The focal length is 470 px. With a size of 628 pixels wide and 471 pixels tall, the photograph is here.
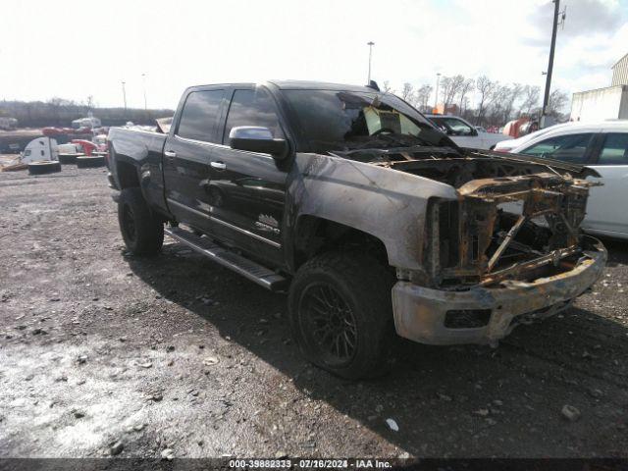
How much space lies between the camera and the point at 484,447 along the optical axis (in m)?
2.46

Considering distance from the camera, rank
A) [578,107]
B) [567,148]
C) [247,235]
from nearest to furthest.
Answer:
[247,235] < [567,148] < [578,107]

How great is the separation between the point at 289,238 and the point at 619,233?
14.1ft

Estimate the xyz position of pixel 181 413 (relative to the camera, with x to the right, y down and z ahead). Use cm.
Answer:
(-79, 105, 278)

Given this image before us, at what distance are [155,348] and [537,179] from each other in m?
2.95

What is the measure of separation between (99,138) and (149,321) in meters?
28.4

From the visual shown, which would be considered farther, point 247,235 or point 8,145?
point 8,145

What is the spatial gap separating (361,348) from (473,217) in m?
1.00

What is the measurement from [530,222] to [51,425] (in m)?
3.62

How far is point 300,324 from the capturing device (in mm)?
3240

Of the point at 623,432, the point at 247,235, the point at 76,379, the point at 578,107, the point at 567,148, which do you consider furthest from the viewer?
the point at 578,107

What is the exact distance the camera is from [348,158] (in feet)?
10.5

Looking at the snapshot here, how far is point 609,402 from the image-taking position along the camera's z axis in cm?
282

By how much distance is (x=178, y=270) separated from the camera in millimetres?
5344

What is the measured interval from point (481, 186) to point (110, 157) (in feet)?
16.1

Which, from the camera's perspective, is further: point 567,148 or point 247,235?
point 567,148

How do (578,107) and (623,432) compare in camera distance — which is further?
(578,107)

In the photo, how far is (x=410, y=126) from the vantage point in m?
4.07

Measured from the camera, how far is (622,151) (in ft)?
18.1

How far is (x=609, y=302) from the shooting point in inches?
168

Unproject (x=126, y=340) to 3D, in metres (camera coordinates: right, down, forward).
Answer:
(-1.48, 0.82, 3.71)

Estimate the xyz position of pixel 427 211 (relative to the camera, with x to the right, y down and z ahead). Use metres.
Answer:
(0.59, -0.12, 2.44)

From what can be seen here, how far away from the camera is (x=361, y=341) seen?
2781 mm
